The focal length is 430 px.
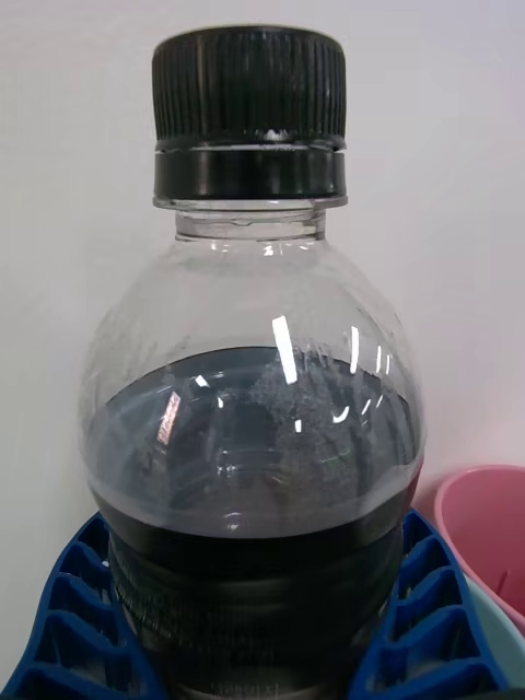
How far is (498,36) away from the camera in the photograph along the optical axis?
23.6 cm

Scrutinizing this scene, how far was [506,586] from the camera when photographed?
13.89 inches

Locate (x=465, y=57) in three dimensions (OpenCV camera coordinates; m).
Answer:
(0.111, -0.160, 0.231)

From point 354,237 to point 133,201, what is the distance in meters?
0.116

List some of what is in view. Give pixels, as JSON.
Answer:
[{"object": "bottle", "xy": [251, 416]}]

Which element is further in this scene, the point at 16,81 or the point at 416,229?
the point at 416,229

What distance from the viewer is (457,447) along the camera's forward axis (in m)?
0.332

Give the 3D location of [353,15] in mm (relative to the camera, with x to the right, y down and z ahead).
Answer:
(43, -158, 199)

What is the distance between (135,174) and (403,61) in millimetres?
150

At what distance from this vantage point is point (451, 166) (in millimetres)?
246

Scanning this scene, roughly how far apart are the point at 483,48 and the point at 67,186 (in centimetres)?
23.3

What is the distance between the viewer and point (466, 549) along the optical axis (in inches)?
13.71

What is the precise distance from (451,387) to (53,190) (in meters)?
0.272

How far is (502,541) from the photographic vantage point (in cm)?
35.2

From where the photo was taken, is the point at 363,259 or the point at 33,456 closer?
the point at 33,456

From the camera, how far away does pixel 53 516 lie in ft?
0.644

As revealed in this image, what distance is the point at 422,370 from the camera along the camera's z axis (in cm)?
28.7
